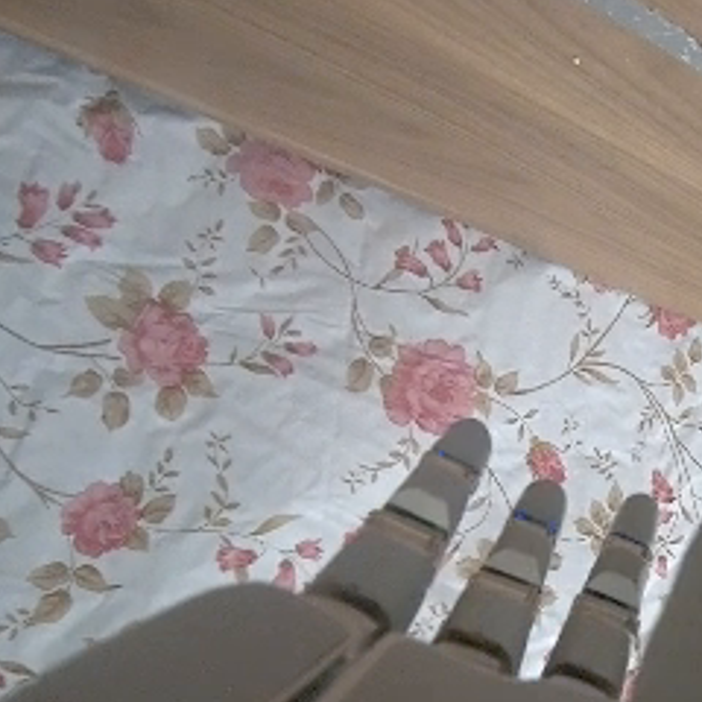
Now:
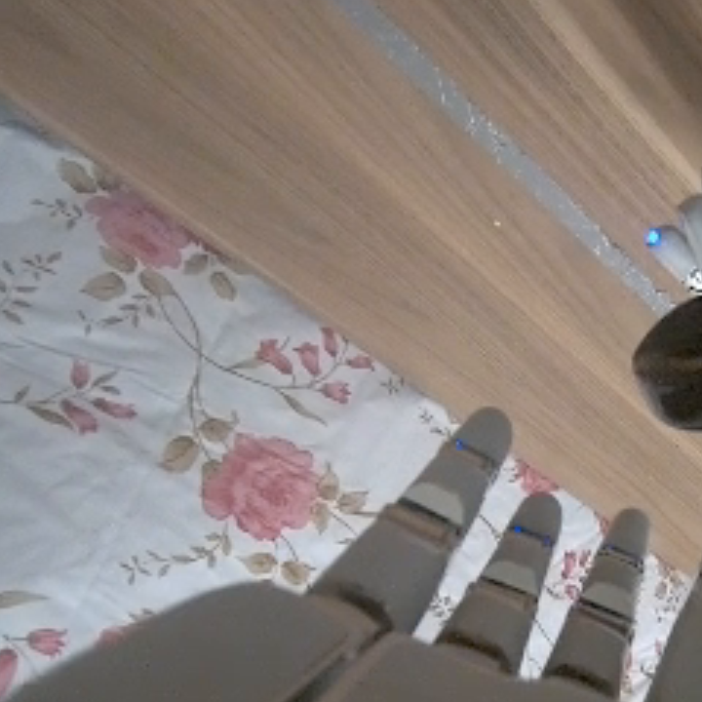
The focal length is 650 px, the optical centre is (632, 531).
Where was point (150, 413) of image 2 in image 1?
[328, 345]
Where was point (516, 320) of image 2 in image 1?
[617, 159]
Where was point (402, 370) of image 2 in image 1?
[522, 241]
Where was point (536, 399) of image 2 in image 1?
[652, 237]
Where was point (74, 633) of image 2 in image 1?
[327, 540]
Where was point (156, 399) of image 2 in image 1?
[328, 330]
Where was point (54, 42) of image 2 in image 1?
[156, 19]
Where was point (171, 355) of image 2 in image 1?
[328, 287]
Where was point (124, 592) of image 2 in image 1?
[350, 501]
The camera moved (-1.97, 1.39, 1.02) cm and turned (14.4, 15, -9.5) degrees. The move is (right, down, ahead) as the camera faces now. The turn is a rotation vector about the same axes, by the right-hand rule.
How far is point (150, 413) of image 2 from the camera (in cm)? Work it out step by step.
Match in image 1: (328, 345)
Lens distortion: small, but non-square pixels can throw off triangulation
Depth by eye ≈ 46.6 cm
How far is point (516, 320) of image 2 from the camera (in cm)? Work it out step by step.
Match in image 1: (617, 159)
Lens distortion: small, but non-square pixels can throw off triangulation
Depth by eye ≈ 50.3 cm
